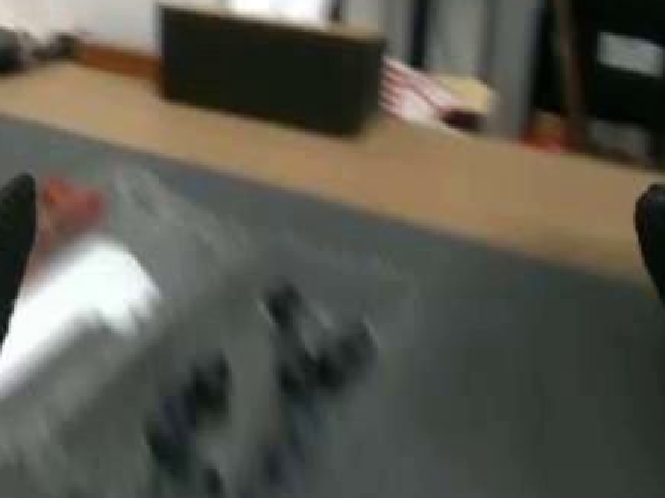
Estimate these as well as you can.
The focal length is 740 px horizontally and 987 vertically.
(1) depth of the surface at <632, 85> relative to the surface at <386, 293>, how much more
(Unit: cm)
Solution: 208.2 cm.
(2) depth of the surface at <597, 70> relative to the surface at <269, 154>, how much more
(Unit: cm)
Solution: 190.1 cm.
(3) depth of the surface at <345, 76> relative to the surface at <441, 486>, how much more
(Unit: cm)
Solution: 38.1 cm.
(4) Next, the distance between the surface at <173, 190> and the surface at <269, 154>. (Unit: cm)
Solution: 12.3 cm.
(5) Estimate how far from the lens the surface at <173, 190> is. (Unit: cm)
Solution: 56.8 cm.
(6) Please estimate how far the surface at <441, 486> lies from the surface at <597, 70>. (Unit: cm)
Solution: 245.8 cm.
